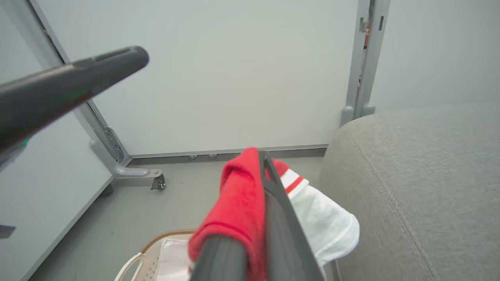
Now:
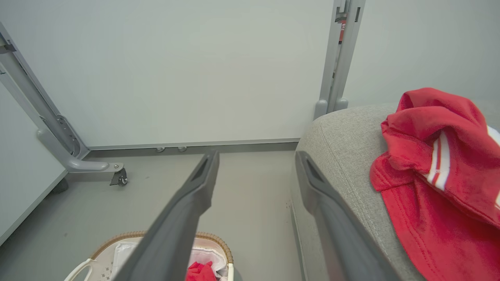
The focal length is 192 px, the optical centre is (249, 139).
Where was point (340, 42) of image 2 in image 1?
[365, 47]
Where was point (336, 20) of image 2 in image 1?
[359, 30]
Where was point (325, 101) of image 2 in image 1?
[351, 107]
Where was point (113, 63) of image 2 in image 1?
[155, 81]
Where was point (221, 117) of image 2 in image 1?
[249, 126]
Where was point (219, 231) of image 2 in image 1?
hidden
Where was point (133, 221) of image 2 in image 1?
[171, 222]
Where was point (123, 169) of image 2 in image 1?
[162, 175]
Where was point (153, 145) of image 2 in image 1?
[187, 153]
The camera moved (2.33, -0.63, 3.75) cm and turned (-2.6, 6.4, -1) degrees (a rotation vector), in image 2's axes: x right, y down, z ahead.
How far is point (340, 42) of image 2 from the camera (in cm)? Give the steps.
In image 1: (365, 47)
Lens distortion: small
Corrected for the turn = (365, 47) rotated by (2.6, -6.4, 1) degrees = (341, 44)
Parallax in y = 44 - 42 = 2 px, too small to triangulate
Depth: about 54.8 cm
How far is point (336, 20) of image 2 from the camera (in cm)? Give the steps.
In image 1: (359, 30)
Lens distortion: small
Corrected for the turn = (359, 30) rotated by (2.6, -6.4, 1) degrees = (336, 26)
Parallax in y = 26 - 20 = 6 px, too small to triangulate
Depth: about 51.4 cm
